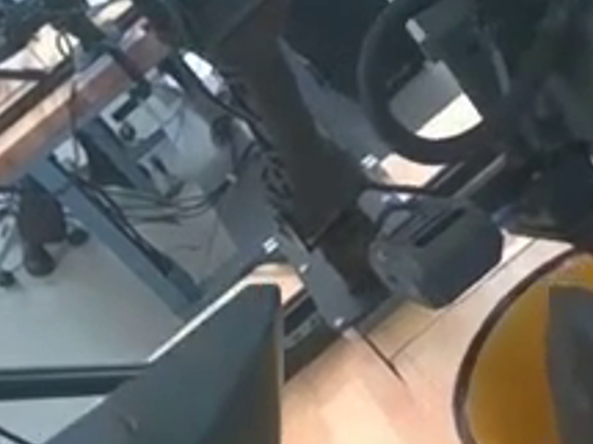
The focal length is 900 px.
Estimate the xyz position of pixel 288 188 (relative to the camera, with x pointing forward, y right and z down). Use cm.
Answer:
(71.9, -0.6, -2.7)

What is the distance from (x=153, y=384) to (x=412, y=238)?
23.4cm

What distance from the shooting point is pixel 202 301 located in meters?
2.20

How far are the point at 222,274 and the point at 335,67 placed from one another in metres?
0.67

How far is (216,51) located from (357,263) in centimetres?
31.1

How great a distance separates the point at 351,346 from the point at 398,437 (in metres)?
0.13

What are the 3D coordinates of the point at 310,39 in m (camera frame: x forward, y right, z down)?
(2.437, 0.040, -0.495)

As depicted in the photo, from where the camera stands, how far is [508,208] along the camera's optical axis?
0.32 metres

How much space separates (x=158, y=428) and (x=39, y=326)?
3.16 m

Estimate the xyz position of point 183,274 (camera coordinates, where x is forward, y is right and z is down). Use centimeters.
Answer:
(227.8, -27.8, 12.8)

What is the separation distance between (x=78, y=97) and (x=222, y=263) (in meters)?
0.59

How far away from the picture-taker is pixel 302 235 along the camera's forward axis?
0.78m

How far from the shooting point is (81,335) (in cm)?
287.2

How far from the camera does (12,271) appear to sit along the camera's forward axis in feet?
11.70

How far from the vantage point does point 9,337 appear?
3.16m

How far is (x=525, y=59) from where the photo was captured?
0.29 metres

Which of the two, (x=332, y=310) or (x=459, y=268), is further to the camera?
(x=332, y=310)

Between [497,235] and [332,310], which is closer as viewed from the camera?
[497,235]

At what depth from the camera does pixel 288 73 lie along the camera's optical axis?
61.1 centimetres

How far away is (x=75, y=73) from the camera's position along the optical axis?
1977mm
